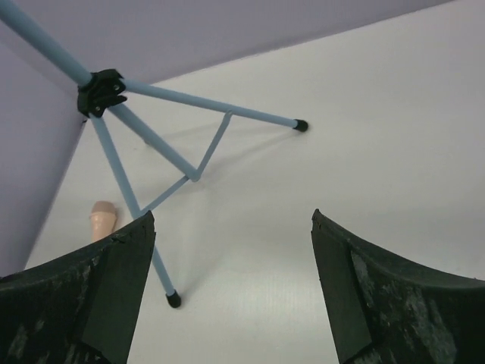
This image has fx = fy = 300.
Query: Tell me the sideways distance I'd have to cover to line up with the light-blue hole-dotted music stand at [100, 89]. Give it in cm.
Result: 15.3 cm to the left, more or less.
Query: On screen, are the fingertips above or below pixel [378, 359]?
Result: The fingertips appear above pixel [378, 359] in the photo.
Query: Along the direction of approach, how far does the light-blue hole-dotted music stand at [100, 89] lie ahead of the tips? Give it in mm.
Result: Roughly 213 mm ahead of the tips.
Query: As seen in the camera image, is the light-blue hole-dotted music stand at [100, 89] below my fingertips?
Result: No.
